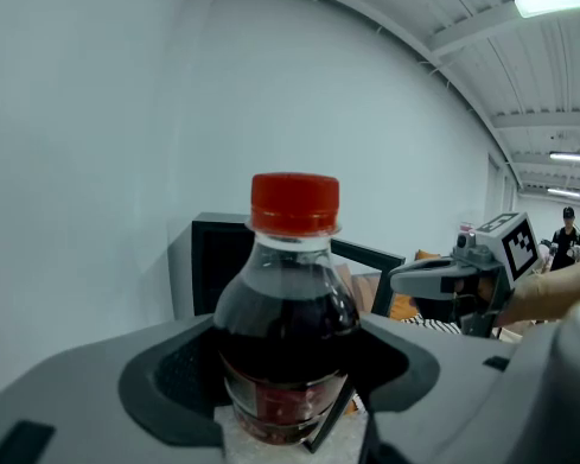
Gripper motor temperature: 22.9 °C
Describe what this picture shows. A red-capped bottle of dark drink is held in front of the camera by a gripper, with a white wall, a dark boxy object, another device with a black-and-white square marker, and a person in the background.
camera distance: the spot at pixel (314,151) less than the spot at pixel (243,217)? no
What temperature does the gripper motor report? The gripper motor reports 22.9 °C.
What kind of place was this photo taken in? It was taken indoors, in a room with plain white walls and a pale ribbed ceiling with strip lights.
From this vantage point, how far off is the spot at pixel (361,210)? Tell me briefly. 48.1 inches from the camera.
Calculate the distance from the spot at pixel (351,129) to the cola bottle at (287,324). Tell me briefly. Looks like 51.0 inches.
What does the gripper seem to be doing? It seems to be grasping or holding a bottle of dark liquid.
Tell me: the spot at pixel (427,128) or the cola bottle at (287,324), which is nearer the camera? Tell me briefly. the cola bottle at (287,324)
